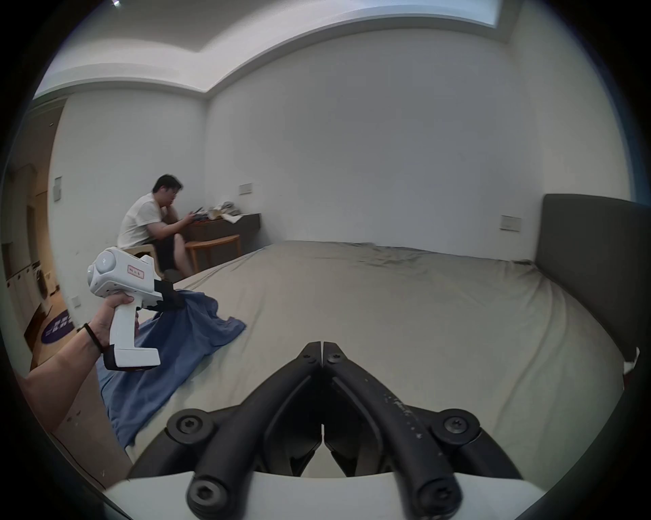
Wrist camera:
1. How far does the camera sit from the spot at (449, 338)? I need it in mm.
400 millimeters
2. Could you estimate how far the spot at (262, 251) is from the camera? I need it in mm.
1307 millimeters
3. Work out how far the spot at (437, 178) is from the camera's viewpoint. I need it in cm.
101.7 centimeters
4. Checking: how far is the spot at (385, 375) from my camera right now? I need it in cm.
32.8 centimeters
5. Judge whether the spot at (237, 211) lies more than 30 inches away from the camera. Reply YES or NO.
YES
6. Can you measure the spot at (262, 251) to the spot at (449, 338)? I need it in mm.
1212 millimeters
